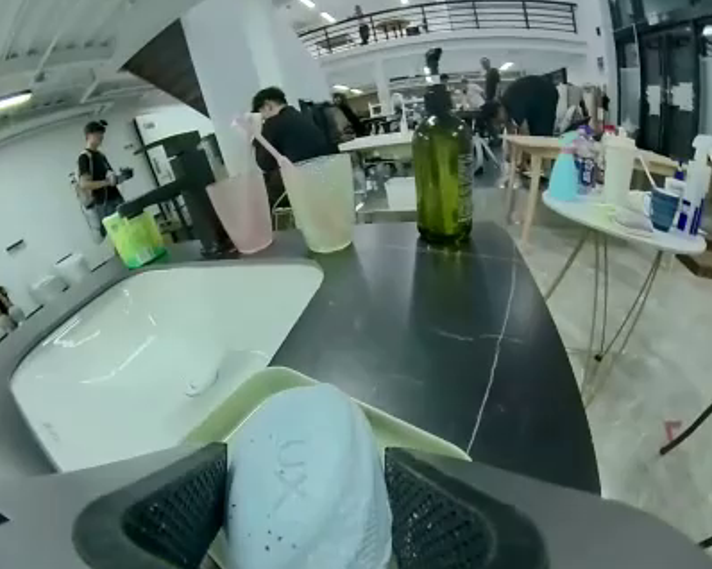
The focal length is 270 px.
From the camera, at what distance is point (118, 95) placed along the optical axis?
2.763m

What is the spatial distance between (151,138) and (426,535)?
562.3 cm

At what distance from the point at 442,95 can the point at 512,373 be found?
24.5 cm

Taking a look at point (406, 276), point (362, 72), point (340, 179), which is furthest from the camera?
point (362, 72)

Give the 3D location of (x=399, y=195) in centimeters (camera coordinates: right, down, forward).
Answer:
(33.8, -66.8, 204.7)

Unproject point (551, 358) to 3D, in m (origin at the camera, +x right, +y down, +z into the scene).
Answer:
(0.119, 0.041, 0.145)

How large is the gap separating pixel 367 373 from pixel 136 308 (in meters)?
0.313

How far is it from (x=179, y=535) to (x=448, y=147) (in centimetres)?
31.6

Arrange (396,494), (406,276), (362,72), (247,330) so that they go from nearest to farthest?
(396,494) < (247,330) < (406,276) < (362,72)

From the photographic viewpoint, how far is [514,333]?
167 mm

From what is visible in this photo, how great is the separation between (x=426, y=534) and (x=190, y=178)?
0.423 metres

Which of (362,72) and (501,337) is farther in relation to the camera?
(362,72)

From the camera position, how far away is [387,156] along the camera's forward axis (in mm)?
2023

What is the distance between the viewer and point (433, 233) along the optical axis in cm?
29.3

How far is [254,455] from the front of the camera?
0.238 feet

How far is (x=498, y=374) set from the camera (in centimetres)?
14.1

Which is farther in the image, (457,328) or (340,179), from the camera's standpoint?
(340,179)

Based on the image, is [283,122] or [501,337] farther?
[283,122]

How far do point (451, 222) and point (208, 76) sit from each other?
131.25 inches

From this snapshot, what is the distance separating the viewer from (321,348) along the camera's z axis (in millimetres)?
175

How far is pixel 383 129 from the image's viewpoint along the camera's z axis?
3.683m

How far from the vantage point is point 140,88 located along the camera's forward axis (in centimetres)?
295.6

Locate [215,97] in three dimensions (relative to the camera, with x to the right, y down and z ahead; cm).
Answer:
(-140.3, -206.3, 238.6)
